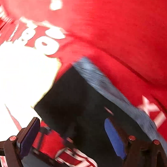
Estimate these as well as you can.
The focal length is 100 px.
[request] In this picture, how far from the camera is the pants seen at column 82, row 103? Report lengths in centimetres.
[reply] 25.9 cm, roughly.
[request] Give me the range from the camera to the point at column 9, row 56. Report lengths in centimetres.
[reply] It's 41.6 cm away.
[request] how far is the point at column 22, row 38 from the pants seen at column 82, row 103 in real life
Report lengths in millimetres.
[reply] The distance is about 480 mm.
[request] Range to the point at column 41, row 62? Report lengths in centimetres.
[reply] About 32.6 cm from the camera.
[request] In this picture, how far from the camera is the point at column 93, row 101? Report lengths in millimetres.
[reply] Maybe 256 mm.
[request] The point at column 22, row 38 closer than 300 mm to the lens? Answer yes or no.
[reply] No.
